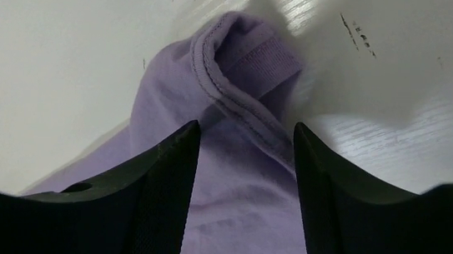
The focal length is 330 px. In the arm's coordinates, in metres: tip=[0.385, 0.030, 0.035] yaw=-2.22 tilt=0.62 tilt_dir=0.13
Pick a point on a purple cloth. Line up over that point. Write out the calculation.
Purple cloth: at (228, 77)
Where the gripper would land: (245, 129)
Offset right in the picture ~ -0.008 m
Offset up in the picture ~ 0.024 m
Picture right, in the arm's axes = (cos(yaw), sin(yaw)) = (cos(-2.22), sin(-2.22)) = (-0.605, -0.797)
Picture up, in the arm's axes = (-sin(yaw), cos(yaw)) = (0.797, -0.605)
Move = offset right * picture right + offset up * picture up = -0.008 * (-0.605, -0.797) + 0.024 * (0.797, -0.605) = (0.024, -0.008) m
New position = tip + move = (0.385, 0.030) + (0.024, -0.008) = (0.409, 0.022) m
Distance to move = sqrt(0.024**2 + (-0.008)**2) = 0.025 m
Lined up already (within 0.02 m)? 0.025 >= 0.02, so no
